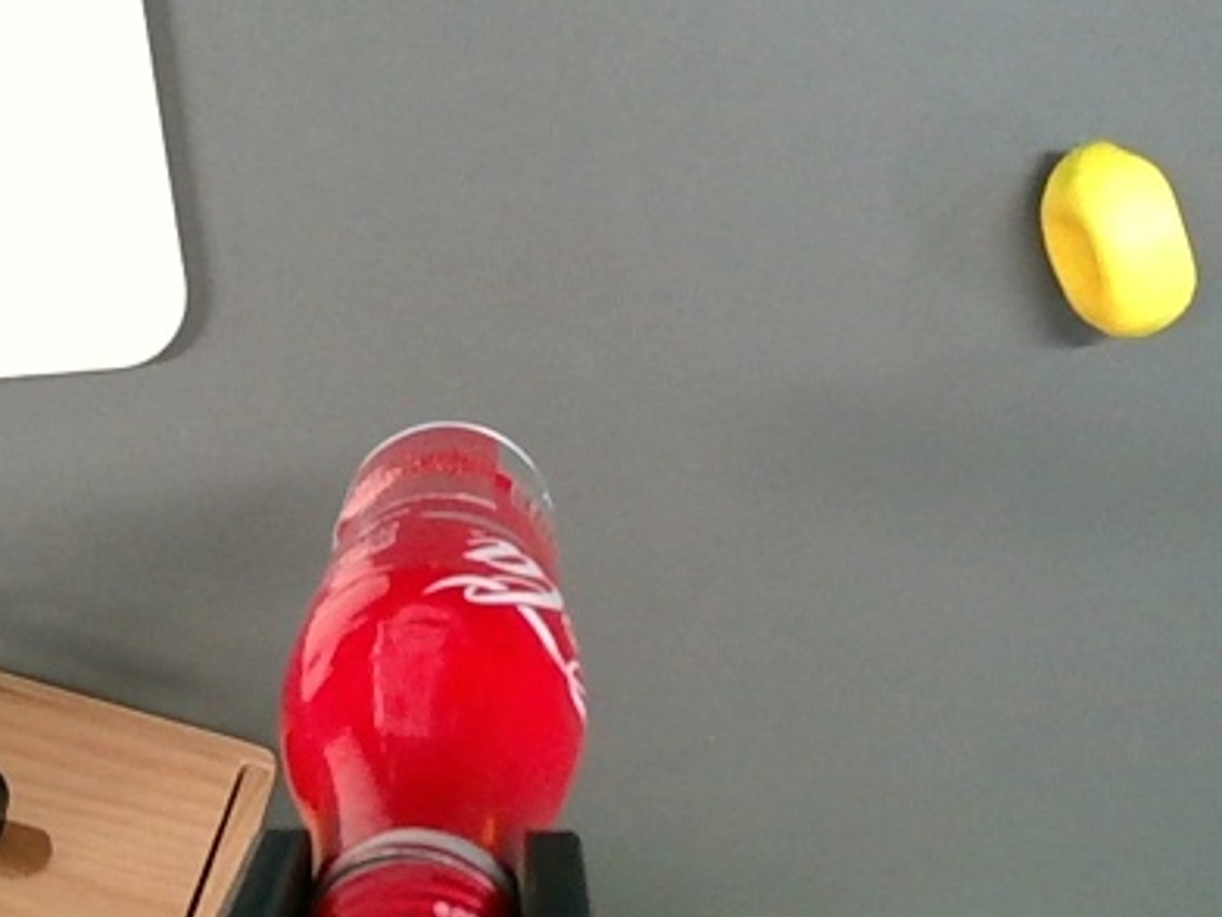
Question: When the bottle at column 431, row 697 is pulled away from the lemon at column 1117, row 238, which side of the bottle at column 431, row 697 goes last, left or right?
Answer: right

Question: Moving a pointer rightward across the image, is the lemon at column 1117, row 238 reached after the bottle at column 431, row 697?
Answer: yes

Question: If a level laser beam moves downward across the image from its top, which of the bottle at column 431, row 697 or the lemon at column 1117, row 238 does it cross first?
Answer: the lemon

